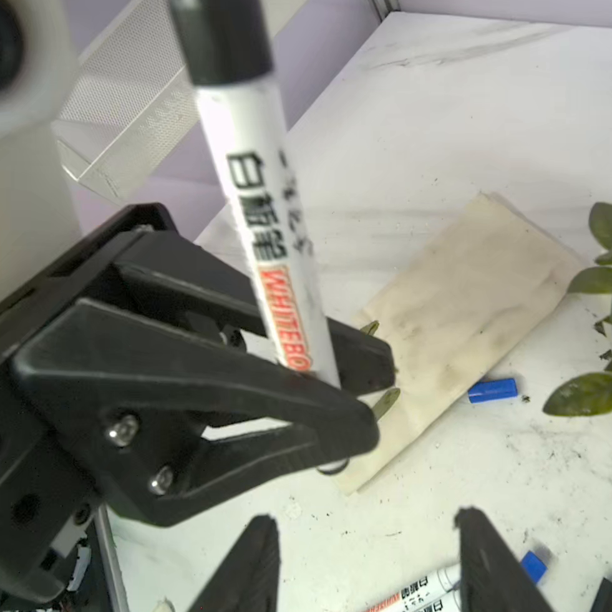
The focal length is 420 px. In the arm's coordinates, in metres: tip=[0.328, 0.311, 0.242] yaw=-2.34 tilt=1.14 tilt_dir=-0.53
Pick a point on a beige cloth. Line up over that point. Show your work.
Beige cloth: at (463, 294)
Spot straight below the gripper: (524, 580)
Error right in the image ≈ -0.005 m
Error up in the image ≈ 0.190 m
Image right, in the arm's axes = (cos(yaw), sin(yaw)) = (cos(-2.34), sin(-2.34)) = (-0.696, -0.718)
Image up, in the arm's axes = (-sin(yaw), cos(yaw)) = (0.718, -0.696)
Move = error right × image right + error up × image up = -0.005 × (-0.696, -0.718) + 0.190 × (0.718, -0.696) = (0.140, -0.129) m
Target = tip + move = (0.328, 0.311) + (0.140, -0.129) = (0.468, 0.182) m
Length of the move = √(0.140² + (-0.129)²) = 0.190 m
Lined up already (within 0.02 m)? 0.190 ≥ 0.02, so no
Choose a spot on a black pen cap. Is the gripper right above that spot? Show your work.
Black pen cap: at (219, 2)
Spot straight below the gripper: (524, 580)
Error right in the image ≈ 0.020 m, ignoring height (the point only appears left of the landing spot because of the viewpoint)
Error up in the image ≈ 0.051 m
Image right, in the arm's axes = (cos(yaw), sin(yaw)) = (cos(-2.34), sin(-2.34)) = (-0.696, -0.718)
Image up, in the arm's axes = (-sin(yaw), cos(yaw)) = (0.718, -0.696)
Move = error right × image right + error up × image up = 0.020 × (-0.696, -0.718) + 0.051 × (0.718, -0.696) = (0.023, -0.050) m
Target = tip + move = (0.328, 0.311) + (0.023, -0.050) = (0.351, 0.261) m
Length of the move = √(0.023² + (-0.050)²) = 0.055 m
Lined up (within 0.02 m)? 0.055 ≥ 0.02, so no
